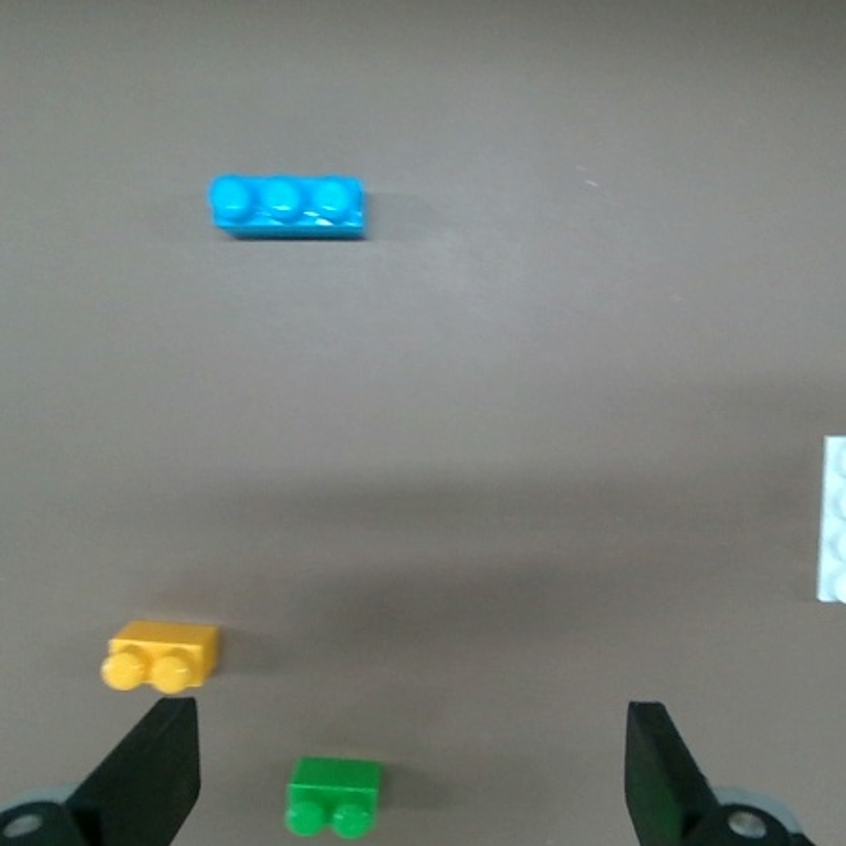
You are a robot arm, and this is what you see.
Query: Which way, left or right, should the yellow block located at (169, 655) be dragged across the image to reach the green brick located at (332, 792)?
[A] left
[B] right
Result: B
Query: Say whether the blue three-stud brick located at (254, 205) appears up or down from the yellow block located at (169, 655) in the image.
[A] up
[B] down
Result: A
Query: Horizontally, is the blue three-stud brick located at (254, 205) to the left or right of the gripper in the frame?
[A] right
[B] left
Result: B
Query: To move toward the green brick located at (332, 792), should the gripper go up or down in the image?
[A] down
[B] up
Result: A
